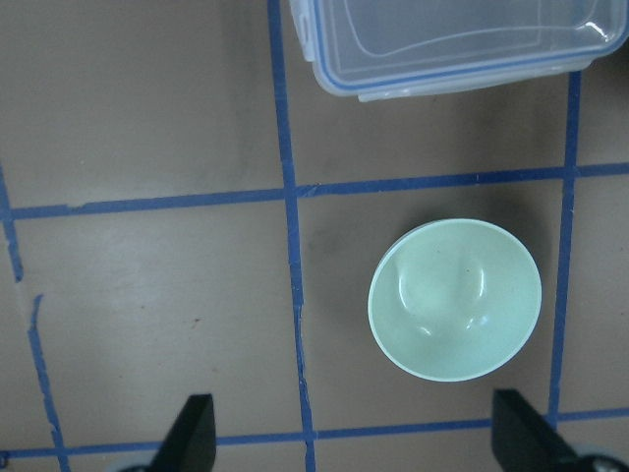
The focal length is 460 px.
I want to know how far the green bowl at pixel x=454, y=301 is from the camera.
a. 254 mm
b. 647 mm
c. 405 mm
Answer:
c. 405 mm
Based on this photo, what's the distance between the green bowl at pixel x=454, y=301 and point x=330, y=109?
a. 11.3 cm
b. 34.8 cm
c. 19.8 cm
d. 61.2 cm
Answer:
c. 19.8 cm
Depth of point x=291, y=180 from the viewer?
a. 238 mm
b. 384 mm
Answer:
b. 384 mm
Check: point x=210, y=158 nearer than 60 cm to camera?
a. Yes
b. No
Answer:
a. Yes
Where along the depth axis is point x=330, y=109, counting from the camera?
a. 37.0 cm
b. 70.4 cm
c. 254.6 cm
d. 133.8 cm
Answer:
a. 37.0 cm
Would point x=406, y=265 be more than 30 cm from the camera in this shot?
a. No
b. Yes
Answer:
b. Yes
